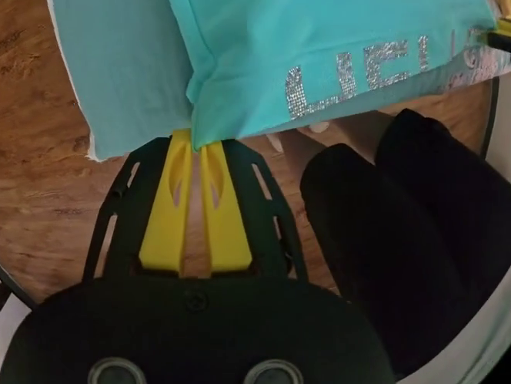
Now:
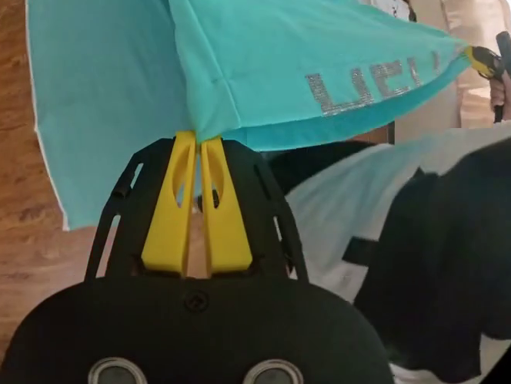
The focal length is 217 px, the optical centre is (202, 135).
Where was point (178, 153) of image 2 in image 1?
moved
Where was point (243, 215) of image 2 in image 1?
on the gripper
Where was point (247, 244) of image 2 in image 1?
on the gripper
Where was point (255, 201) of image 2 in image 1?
on the gripper
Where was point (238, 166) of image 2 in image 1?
on the gripper
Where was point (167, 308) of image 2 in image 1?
on the gripper
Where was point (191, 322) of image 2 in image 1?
on the gripper
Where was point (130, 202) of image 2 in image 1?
on the gripper
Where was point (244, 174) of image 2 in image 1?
on the gripper
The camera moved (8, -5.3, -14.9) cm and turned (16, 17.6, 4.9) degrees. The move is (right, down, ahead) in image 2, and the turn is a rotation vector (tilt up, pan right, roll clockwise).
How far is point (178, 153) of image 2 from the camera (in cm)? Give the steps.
Match in image 1: it moved, so can't triangulate
Depth by eye ≈ 10.5 cm
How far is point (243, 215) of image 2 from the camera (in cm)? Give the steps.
Match in image 1: it moves with the camera, so can't triangulate
Depth by eye ≈ 7.6 cm
